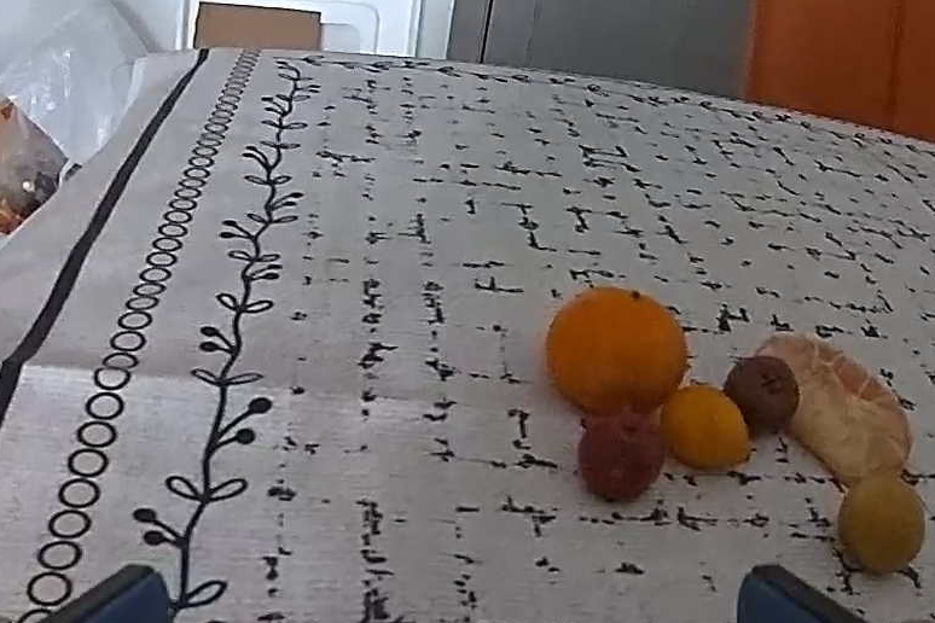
**Question:** If the yellow-brown fruit @ (x=881, y=522) and the red fruit @ (x=621, y=455) swapped places, on which side of the yellow-brown fruit @ (x=881, y=522) would the red fruit @ (x=621, y=455) then be in the image, left or right?
**Answer:** Right.

**Question:** Is the x-value of the yellow-brown fruit @ (x=881, y=522) larger than that of the red fruit @ (x=621, y=455) in the image?
**Answer:** Yes.

**Question:** What sign is the brown fruit @ (x=760, y=392)'s horizontal offset from centre if leftward counts as positive, positive or negative?
**Answer:** Negative.

**Question:** To push the brown fruit @ (x=760, y=392) off the nearer of the photo's left and right edges, which side of it do I poke, left or right?
**Answer:** Left.

